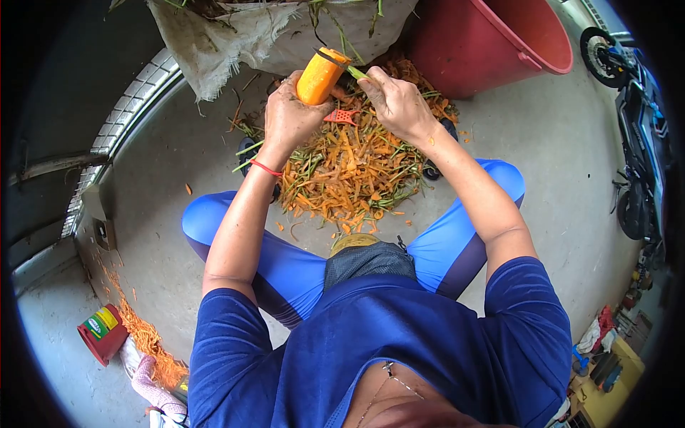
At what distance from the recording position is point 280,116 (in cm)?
26.5

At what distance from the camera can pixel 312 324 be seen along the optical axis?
0.24 m

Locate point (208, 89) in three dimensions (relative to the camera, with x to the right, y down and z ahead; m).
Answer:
(-0.331, -0.307, 0.398)

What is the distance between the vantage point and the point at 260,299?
0.39m

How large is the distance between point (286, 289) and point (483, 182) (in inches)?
15.25

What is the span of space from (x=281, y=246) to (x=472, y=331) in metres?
0.35

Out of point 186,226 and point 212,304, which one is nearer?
point 212,304

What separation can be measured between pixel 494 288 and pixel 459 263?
16.5cm

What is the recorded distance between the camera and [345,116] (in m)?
0.65

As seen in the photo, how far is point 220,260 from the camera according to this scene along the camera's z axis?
0.27m

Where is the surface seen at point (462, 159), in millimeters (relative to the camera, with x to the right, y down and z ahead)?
(170, -79, 274)

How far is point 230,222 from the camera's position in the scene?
27.5 centimetres

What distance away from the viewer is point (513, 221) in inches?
10.25

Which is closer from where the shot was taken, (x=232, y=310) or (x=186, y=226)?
(x=232, y=310)

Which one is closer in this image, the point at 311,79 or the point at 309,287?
the point at 311,79

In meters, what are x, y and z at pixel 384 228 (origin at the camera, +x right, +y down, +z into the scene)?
(0.161, 0.056, 0.853)

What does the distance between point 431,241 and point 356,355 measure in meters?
0.32

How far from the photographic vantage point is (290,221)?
33.06 inches

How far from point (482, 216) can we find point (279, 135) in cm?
31.8

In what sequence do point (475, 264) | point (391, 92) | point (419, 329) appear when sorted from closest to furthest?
point (419, 329)
point (391, 92)
point (475, 264)

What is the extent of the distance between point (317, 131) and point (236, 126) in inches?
13.23

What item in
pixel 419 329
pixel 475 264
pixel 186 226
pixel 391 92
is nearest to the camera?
pixel 419 329

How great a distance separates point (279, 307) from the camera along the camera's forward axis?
39.5 cm
